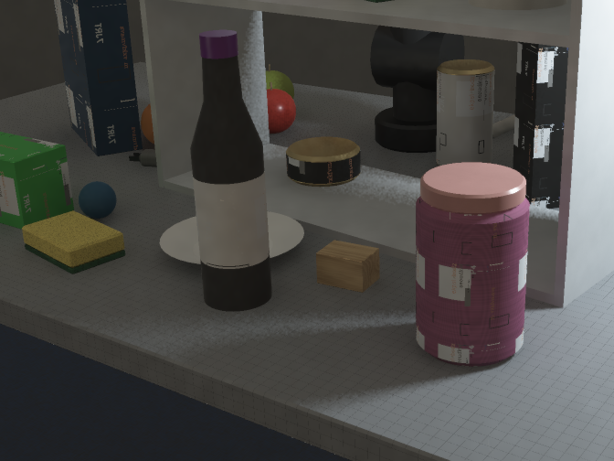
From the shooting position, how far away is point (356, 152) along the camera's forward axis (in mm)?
1098

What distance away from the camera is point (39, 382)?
2225mm

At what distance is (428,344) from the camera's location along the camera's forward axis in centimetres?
73.8

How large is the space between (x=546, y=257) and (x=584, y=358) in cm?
16.9

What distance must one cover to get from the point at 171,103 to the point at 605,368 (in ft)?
1.968

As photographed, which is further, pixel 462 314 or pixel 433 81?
pixel 433 81

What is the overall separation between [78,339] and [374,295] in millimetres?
255

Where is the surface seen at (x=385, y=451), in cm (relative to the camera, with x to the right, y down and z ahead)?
(5.2, 14.8, 65.3)

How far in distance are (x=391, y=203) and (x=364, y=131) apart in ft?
1.001

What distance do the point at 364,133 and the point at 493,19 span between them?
512 mm

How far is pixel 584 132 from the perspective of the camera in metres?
0.768

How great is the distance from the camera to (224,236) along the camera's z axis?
0.807m

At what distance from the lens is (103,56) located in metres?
1.221

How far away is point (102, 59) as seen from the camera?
1.222 m

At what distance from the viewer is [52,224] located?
0.973 metres

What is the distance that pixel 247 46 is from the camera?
1185mm

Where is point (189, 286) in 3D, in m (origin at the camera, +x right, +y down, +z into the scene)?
(-0.106, 0.051, 0.883)

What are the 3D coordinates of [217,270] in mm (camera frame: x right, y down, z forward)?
(-75, 33, 822)

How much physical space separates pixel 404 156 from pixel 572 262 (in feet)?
1.413
